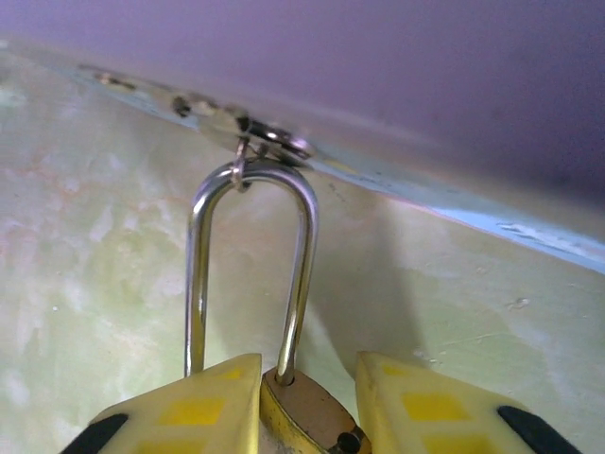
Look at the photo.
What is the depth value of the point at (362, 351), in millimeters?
~92mm

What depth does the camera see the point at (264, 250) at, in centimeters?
~11cm

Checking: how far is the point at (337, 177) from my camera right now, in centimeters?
~10cm

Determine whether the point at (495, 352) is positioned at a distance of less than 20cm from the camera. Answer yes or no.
Yes

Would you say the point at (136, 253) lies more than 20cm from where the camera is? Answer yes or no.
No

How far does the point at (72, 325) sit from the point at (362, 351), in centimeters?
~11cm

